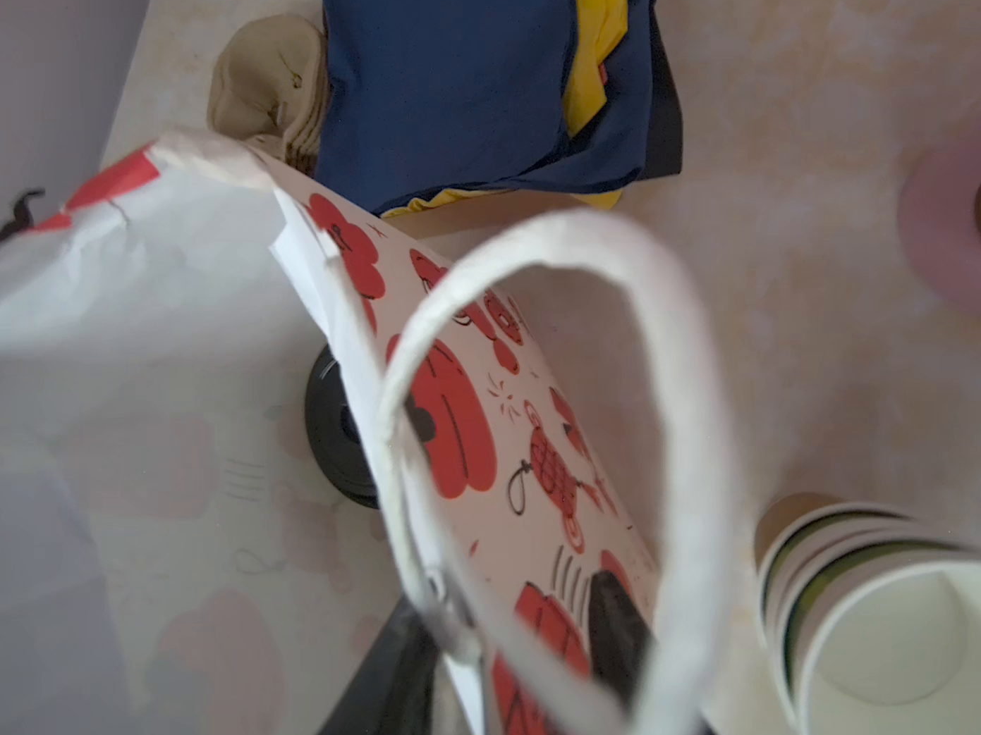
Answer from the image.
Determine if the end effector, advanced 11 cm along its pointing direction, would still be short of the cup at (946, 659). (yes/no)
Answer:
no
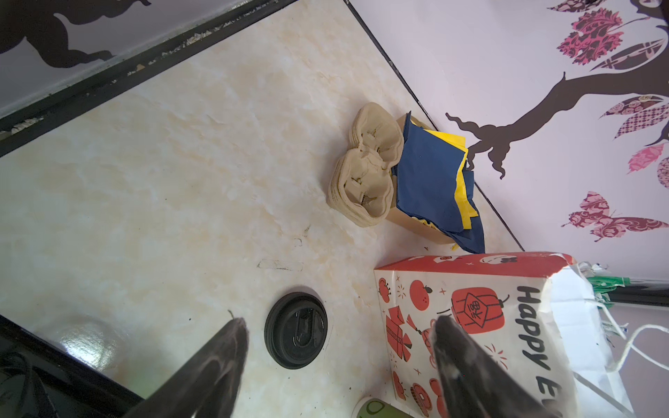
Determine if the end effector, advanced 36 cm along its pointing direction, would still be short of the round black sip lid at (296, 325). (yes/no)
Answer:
no
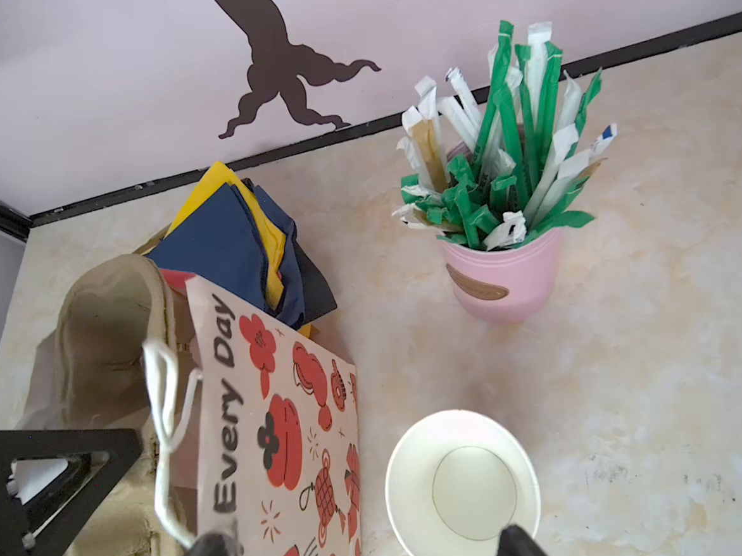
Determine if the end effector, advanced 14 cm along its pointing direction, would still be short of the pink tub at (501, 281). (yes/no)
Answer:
yes
